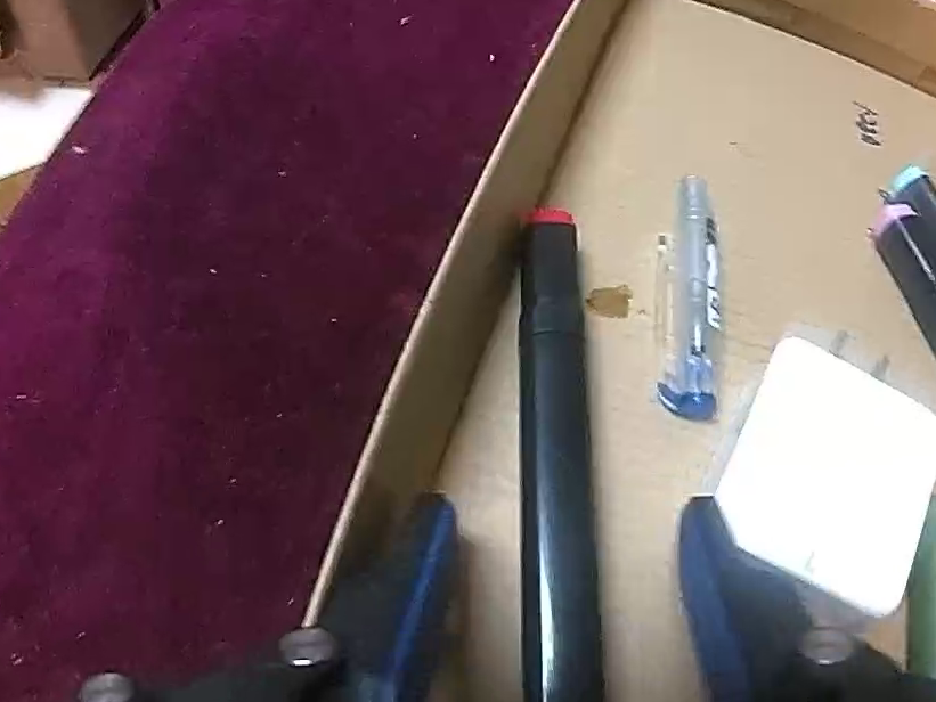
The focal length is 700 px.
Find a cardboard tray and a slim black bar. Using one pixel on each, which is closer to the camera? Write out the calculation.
Cardboard tray: at (716, 49), depth ≈ 23.5 cm
Slim black bar: at (563, 645), depth ≈ 11.9 cm
Comparison: 11.9 < 23.5
Closer: slim black bar
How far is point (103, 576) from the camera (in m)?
0.120
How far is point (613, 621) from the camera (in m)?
0.132
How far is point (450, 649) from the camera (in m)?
0.125
